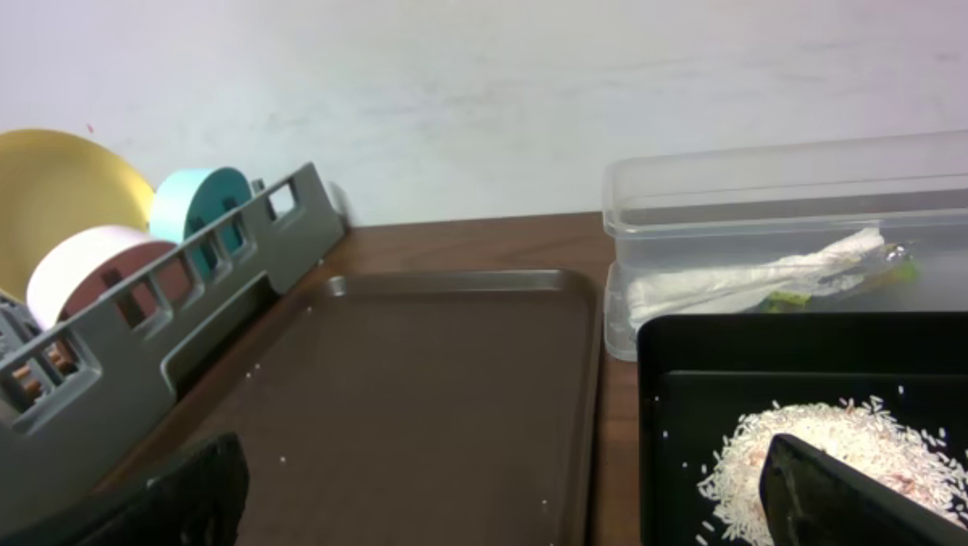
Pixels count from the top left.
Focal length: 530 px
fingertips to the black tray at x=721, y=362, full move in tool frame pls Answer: It's 15 centimetres right, 12 centimetres down and 22 centimetres forward.
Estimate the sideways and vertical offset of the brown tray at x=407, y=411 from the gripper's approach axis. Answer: To line the gripper up with the brown tray at x=407, y=411 in its own frame, it should move 6 centimetres left and 16 centimetres down.
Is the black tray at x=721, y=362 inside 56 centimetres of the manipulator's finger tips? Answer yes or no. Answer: yes
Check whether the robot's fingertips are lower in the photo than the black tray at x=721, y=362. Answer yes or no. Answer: Yes.
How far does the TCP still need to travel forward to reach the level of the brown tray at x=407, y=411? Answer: 22 centimetres from the fingertips.
